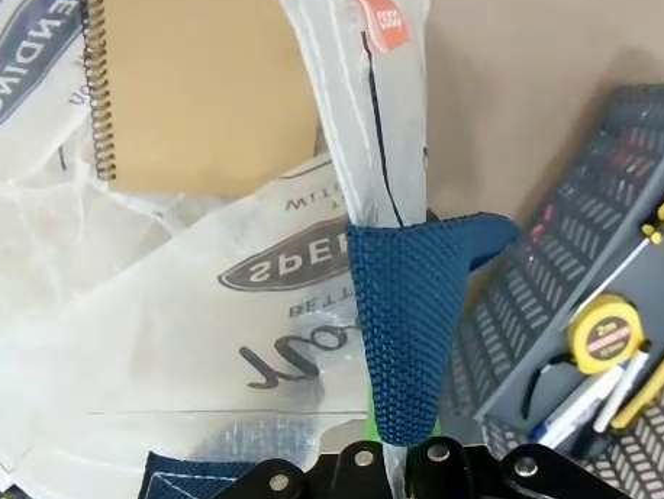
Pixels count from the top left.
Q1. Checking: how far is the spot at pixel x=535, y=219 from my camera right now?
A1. 353 mm.

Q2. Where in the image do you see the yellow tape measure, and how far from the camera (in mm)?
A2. x=605, y=334, 369 mm

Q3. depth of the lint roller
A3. Not in this picture.

